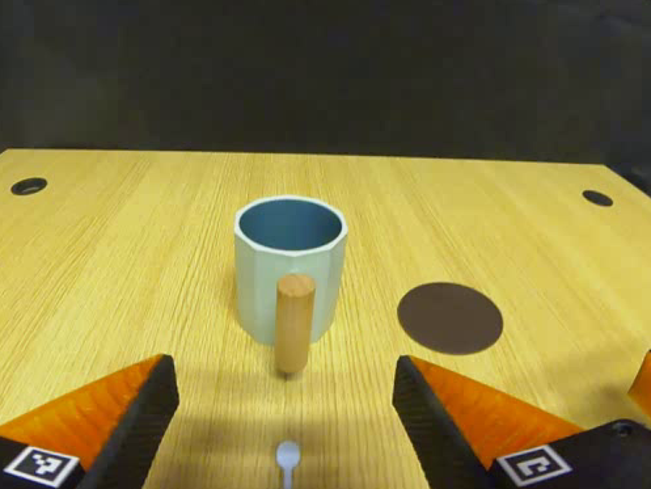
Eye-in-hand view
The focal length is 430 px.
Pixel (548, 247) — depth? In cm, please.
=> 46.5 cm
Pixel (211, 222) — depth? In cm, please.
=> 45.9 cm
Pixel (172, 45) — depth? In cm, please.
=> 47.3 cm
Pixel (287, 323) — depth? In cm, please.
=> 24.7 cm
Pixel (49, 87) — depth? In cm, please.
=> 48.8 cm
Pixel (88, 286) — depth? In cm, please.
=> 34.5 cm
